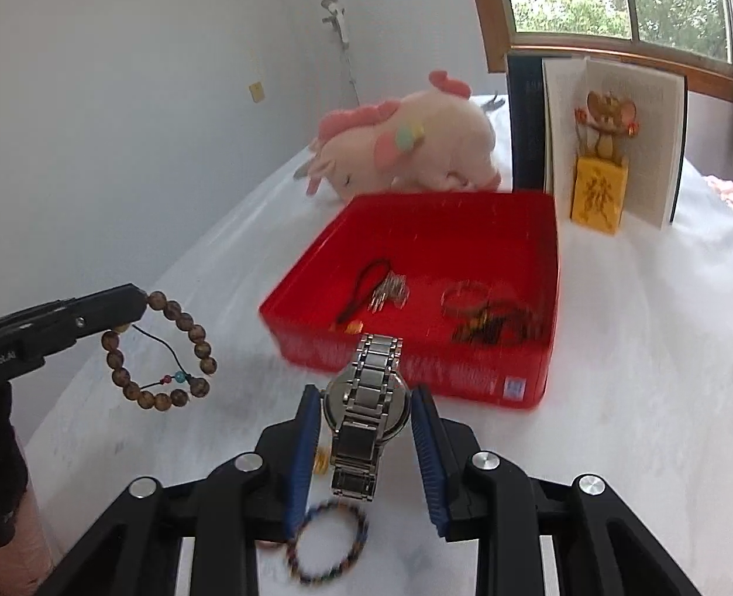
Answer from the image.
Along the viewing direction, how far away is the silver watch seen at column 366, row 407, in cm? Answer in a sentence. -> The z-distance from the camera to the silver watch seen at column 366, row 407 is 11.5 centimeters.
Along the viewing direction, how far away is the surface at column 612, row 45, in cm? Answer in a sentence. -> The z-distance from the camera to the surface at column 612, row 45 is 113.8 centimeters.
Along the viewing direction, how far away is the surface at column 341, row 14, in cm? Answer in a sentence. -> The z-distance from the camera to the surface at column 341, row 14 is 136.9 centimeters.
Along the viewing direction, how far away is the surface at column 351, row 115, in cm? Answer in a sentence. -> The z-distance from the camera to the surface at column 351, row 115 is 48.8 centimeters.
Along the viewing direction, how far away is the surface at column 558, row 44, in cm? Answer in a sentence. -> The z-distance from the camera to the surface at column 558, row 44 is 126.9 centimeters.
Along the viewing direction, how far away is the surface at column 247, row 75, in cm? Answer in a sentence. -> The z-distance from the camera to the surface at column 247, row 75 is 135.0 centimeters.
